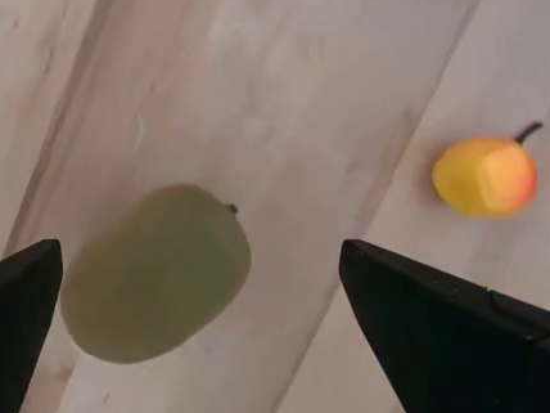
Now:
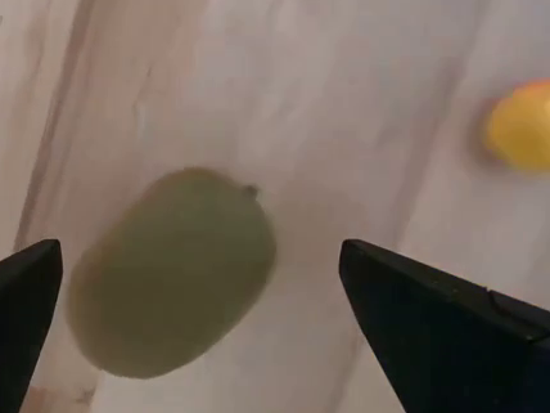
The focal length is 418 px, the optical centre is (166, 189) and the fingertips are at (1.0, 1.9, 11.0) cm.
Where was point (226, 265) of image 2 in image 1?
[204, 272]
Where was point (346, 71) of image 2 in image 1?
[324, 107]
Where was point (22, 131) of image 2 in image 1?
[26, 131]
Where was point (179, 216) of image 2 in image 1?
[165, 224]
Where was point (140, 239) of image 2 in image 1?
[128, 241]
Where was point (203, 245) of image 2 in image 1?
[185, 252]
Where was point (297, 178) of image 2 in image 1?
[271, 198]
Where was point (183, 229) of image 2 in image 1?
[168, 236]
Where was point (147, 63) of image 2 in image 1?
[149, 80]
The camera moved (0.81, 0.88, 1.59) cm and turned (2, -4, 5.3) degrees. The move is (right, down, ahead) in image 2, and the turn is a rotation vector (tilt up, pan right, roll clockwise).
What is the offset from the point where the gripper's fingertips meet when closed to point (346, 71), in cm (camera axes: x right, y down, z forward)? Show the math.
Match in image 1: (324, 107)
Lens distortion: small
Without the rotation = (324, 107) rotated by (-2, 4, -5.3) degrees = (349, 104)
Shift in y = 104 - 71 = 33 px
Pixels from centre = 104 - 189 = -85 px
Depth = (focal length * move down - pixels from centre * move ahead) / shift = (418 * 0.88 - (-85) * 1.59) / 33 = (367.84 - (-135.15)) / 33 = 502.99 / 33 = 15.2 cm
Right of the camera = (x - centre x) * depth / focal length = (346 - 166) * 15.2 / 418 = 6.5 cm
Down from the camera = (y - centre y) * depth / focal length = (71 - 189) * 15.2 / 418 = -4.3 cm
Offset = (right, down, depth) - fingertips = (6.5, -4.3, 15.2) - (1.0, 1.9, 11.0) = (5.5, -6.2, 4.2) cm
If I closed now, would that point be between the fingertips? no
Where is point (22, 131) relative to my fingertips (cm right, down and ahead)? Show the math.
Match in image 1: (26, 131)
Lens distortion: small
Without the rotation = (26, 131) rotated by (-2, 4, -5.3) degrees = (54, 158)
Shift in x = 54 - 22 = 32 px
Pixels from centre = 54 - 166 = -112 px
Depth = (focal length * move right - pixels from centre * move ahead) / shift = (418 * 0.81 - (-112) * 1.59) / 32 = (338.58 - (-178.08)) / 32 = 516.66 / 32 = 16.1 cm
Right of the camera = (x - centre x) * depth / focal length = (22 - 166) * 16.1 / 418 = -5.5 cm
Down from the camera = (y - centre y) * depth / focal length = (131 - 189) * 16.1 / 418 = -2.2 cm
Offset = (right, down, depth) - fingertips = (-5.5, -2.2, 16.1) - (1.0, 1.9, 11.0) = (-6.5, -4.1, 5.1) cm
If I closed now, would that point be between the fingertips? no
